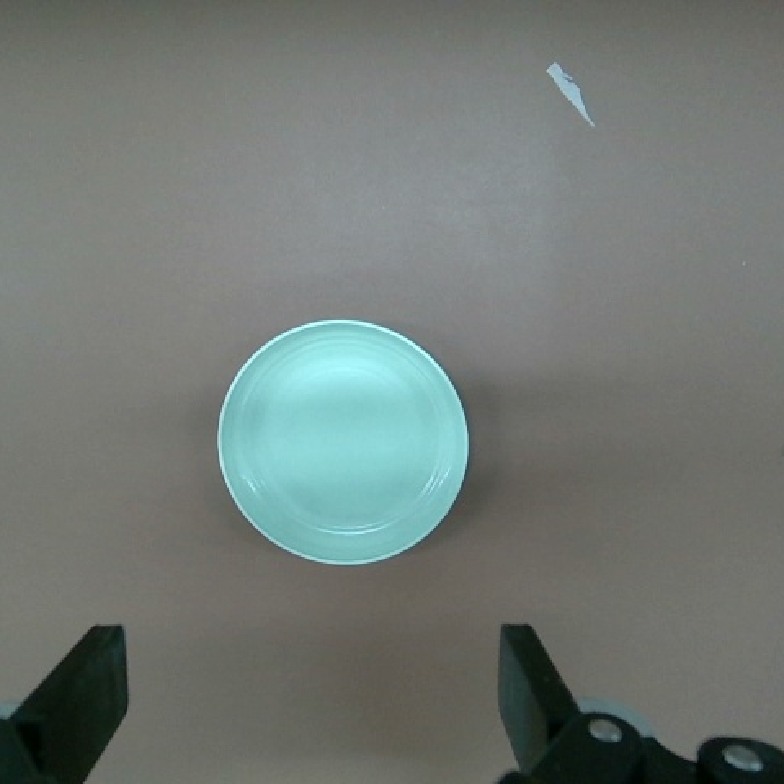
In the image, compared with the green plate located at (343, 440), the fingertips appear lower.
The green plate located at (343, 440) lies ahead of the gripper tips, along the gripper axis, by 14 in.
